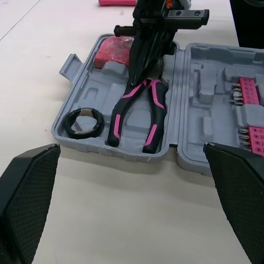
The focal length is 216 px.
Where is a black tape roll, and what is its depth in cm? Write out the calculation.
Pixel: (71, 121)
Endpoints: (63, 126), (104, 120)
Size in the image = √((104 - 63)² + (126 - 120)²) = 41 px
True size ≈ 4.4 cm
Distance from the camera = focal length × true size / size in the image = 216 × 4.4 / 41 = 23.2 cm
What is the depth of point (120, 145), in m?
0.223
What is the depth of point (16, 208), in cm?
6.2
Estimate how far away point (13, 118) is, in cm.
26.8
